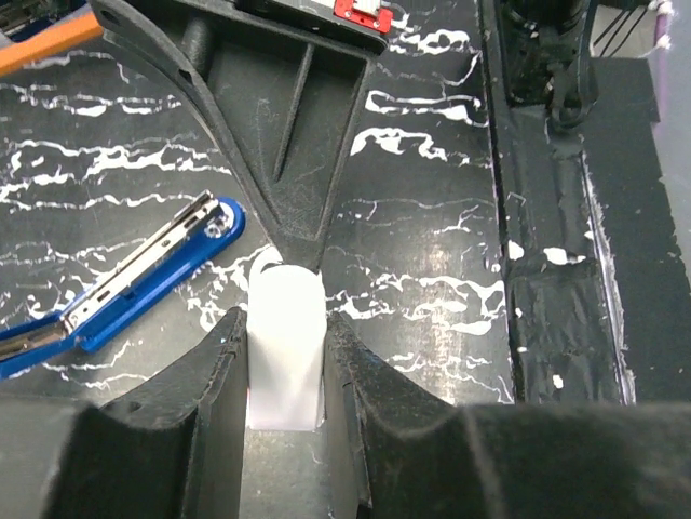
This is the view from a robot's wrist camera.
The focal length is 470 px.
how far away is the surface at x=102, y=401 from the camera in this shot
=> It's roughly 30 centimeters from the lens.
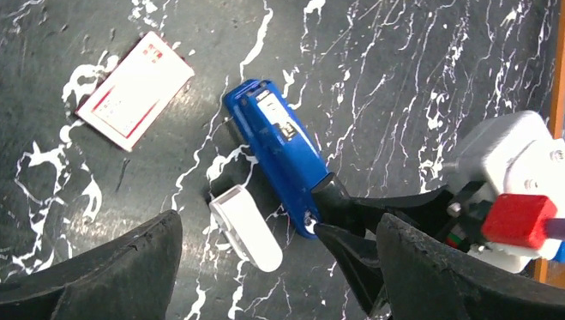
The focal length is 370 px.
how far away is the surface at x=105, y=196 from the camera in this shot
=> It's roughly 25 centimeters from the lens.
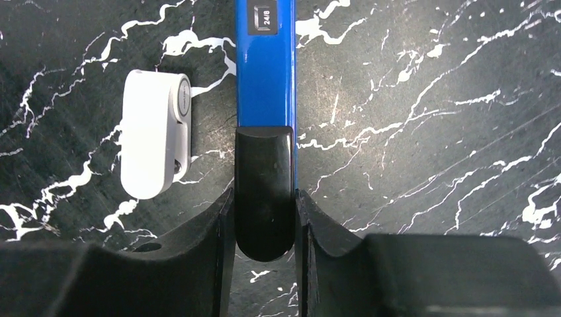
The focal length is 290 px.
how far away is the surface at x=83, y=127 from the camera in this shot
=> It's roughly 17 centimeters from the lens.
